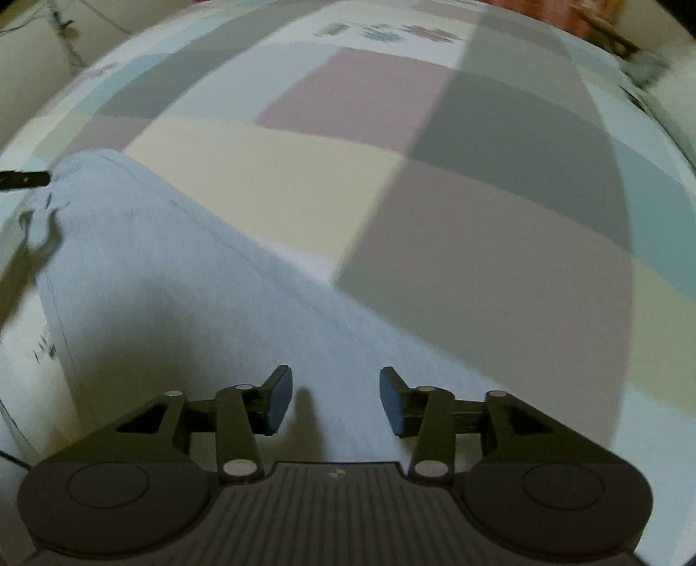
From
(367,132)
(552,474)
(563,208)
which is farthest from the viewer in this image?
(367,132)

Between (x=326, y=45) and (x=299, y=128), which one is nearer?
(x=299, y=128)

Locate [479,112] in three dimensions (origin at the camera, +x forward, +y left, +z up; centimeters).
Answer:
(29.8, -16.0, 20.9)

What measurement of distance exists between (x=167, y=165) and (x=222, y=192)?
9.6 cm

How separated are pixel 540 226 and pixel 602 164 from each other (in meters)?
0.175

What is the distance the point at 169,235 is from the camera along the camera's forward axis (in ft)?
0.817

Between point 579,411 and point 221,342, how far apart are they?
0.824ft

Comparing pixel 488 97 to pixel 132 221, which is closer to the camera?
pixel 132 221

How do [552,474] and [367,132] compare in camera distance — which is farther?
[367,132]

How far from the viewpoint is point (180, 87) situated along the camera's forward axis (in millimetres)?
376

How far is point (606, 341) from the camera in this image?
0.185 metres

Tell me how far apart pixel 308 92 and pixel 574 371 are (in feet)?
1.256

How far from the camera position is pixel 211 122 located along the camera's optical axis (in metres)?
0.317

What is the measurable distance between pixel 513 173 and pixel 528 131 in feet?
0.294

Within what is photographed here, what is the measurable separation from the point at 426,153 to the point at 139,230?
0.892 ft

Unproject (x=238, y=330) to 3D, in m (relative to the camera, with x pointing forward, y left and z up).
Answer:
(0.209, 0.066, -0.022)

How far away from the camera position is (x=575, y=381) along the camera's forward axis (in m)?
0.177

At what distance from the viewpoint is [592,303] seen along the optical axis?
198 mm

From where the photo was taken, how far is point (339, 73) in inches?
13.53

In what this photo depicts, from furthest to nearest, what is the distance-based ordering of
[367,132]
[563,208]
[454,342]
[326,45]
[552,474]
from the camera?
[326,45] → [367,132] → [563,208] → [454,342] → [552,474]

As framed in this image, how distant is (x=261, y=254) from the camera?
233mm

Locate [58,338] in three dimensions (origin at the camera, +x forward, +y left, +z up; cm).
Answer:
(21.3, 25.4, -3.7)

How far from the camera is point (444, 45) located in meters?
0.387
